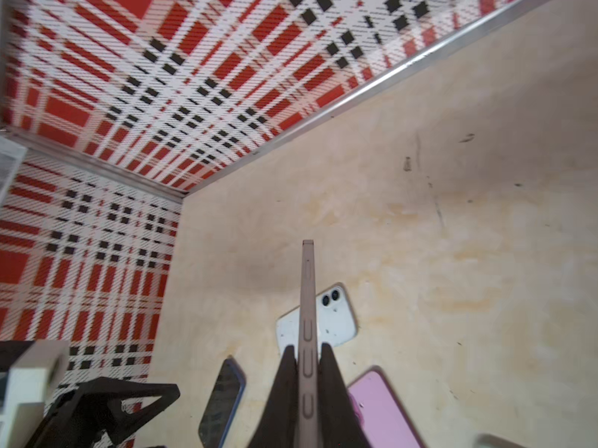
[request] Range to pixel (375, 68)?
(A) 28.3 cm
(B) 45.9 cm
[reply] B
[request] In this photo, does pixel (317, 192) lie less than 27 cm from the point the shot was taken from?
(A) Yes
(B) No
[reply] B
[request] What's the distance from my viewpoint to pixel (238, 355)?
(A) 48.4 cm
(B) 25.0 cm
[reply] A
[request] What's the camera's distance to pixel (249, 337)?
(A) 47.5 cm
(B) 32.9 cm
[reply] A
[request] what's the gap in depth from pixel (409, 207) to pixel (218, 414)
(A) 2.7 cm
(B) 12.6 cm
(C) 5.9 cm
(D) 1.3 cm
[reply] B
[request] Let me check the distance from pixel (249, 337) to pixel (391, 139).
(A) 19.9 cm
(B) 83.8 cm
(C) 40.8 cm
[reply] C
